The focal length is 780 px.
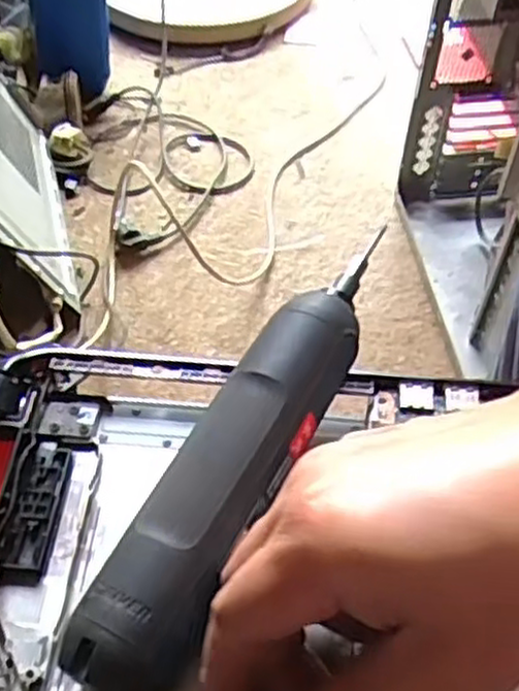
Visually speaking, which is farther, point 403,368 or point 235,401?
point 403,368

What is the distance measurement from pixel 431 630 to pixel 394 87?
0.994 metres

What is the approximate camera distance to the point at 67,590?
27.1cm

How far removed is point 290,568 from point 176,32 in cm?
94.6

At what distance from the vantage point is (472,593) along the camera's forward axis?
0.187 meters

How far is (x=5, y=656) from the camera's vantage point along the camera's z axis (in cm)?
25.3

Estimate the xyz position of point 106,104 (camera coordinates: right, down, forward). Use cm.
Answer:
(-20.0, -31.4, 103.8)

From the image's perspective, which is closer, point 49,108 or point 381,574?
point 381,574

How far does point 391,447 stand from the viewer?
221mm

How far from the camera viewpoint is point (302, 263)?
0.982 meters

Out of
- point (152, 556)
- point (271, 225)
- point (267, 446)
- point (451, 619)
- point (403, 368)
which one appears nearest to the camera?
point (451, 619)

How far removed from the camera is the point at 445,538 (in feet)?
0.621

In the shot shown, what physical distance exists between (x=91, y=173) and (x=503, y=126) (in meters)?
0.497

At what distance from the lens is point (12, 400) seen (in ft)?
1.009

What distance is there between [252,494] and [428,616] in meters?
0.088

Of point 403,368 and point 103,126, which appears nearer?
point 403,368

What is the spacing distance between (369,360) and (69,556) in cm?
66.6

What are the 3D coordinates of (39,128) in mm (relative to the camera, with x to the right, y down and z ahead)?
(-270, -265, 967)

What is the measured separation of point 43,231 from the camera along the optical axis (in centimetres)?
86.9

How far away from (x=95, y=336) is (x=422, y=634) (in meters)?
0.741

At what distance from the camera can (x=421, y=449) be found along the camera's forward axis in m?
0.220

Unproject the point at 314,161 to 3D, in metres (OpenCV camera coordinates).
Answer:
(0.071, -0.239, 1.047)

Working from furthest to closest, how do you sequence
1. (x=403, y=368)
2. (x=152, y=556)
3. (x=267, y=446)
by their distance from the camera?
(x=403, y=368), (x=267, y=446), (x=152, y=556)
